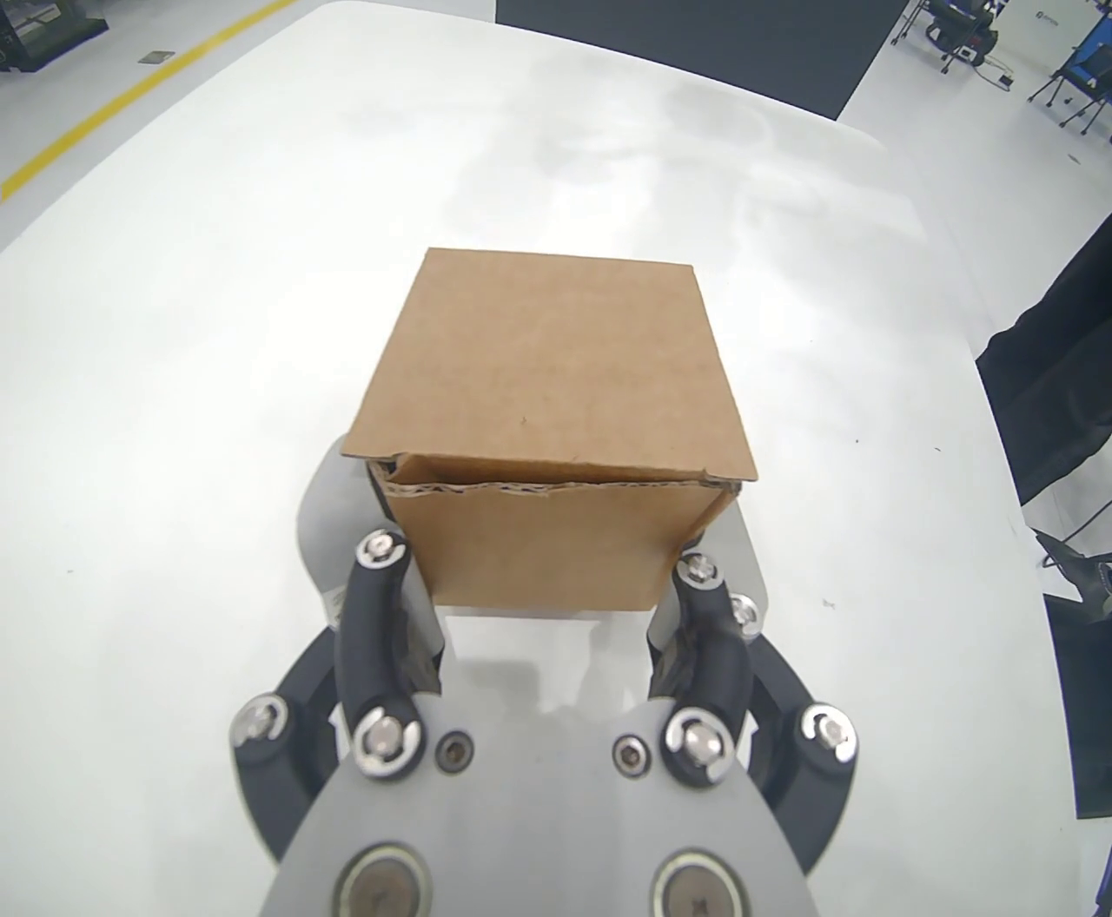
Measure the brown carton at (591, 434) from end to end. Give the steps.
Real size: about 8.1 cm
Opposite edges: (353, 421), (747, 444)
Apparent size = sqrt((747 - 353)^2 + (444 - 421)^2) = 395 px
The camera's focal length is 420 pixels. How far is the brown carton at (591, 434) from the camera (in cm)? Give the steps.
Depth = focal length * real size / apparent size = 420 * 8.1 / 395 = 8.6 cm
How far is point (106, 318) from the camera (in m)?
0.191
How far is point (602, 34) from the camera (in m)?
0.773
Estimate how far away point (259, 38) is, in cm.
159.4
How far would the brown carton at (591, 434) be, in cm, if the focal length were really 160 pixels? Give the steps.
Depth = focal length * real size / apparent size = 160 * 8.1 / 395 = 3.3 cm
